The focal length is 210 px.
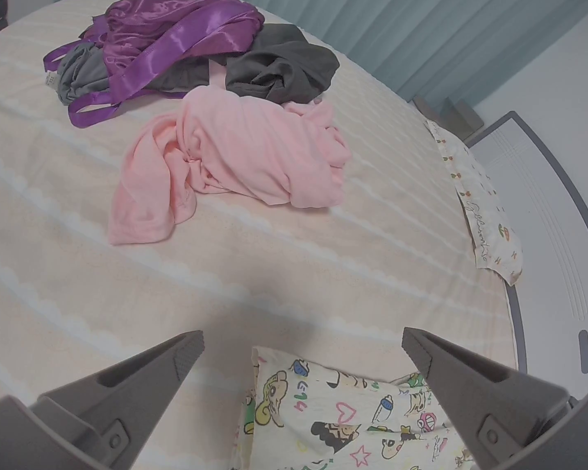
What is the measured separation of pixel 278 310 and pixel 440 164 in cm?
82.0

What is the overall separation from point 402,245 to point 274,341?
26.9cm

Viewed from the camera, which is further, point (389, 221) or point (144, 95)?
point (389, 221)

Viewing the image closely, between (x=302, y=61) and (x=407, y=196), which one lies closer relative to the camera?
(x=302, y=61)

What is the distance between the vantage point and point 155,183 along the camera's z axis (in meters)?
0.162

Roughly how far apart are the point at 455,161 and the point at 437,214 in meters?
0.443

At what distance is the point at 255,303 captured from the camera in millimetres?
193

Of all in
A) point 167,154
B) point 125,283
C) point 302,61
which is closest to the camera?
point 125,283

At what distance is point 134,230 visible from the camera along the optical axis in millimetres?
155

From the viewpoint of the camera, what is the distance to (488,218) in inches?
20.41

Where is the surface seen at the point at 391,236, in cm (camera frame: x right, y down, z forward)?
(16.2, 0.4, 33.3)

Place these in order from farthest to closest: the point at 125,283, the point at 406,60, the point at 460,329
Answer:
the point at 406,60, the point at 460,329, the point at 125,283

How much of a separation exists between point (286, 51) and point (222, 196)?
0.241 meters

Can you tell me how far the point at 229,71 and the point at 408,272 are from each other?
0.392 meters

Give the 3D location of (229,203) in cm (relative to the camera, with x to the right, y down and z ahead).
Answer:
(-6.9, -3.3, 21.9)

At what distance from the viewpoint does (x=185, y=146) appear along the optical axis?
182 mm

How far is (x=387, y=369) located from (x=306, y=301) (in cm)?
14.5

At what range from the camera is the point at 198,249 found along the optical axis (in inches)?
7.35

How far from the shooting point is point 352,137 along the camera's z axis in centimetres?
41.4

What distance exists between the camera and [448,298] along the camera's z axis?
34.9cm

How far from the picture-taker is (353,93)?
22.05 inches

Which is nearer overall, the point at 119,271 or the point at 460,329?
the point at 119,271

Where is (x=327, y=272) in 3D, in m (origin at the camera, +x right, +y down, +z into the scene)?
(0.039, 0.043, 0.245)
